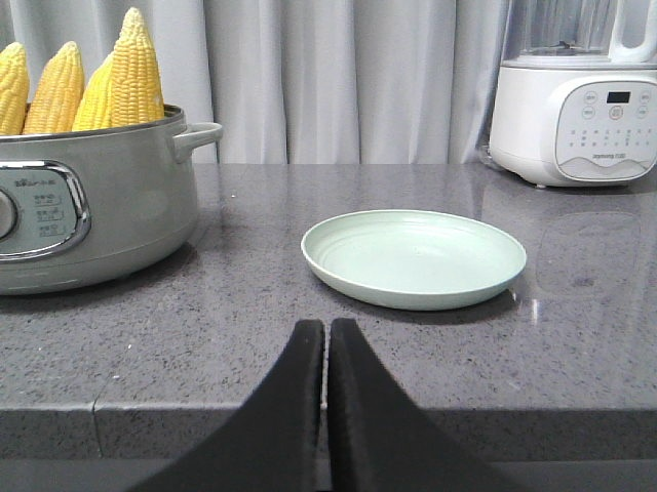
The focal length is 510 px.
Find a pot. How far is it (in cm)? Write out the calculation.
Pixel: (99, 204)
Opposite edges: (96, 130), (122, 274)
Span in pixels = √((122 − 96)² + (274 − 130)²) = 146 px
Real span ≈ 11.9 cm
Depth = focal length × real span / span in pixels = 510 × 11.9 / 146 = 41.6 cm
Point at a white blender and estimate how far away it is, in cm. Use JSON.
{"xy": [573, 123], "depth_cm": 66.9}
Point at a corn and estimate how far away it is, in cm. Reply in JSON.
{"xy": [51, 115], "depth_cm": 50.7}
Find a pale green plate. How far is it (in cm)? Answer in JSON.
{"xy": [421, 260], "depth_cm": 47.9}
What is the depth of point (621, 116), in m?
0.667
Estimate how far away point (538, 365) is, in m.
0.336
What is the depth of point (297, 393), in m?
0.084
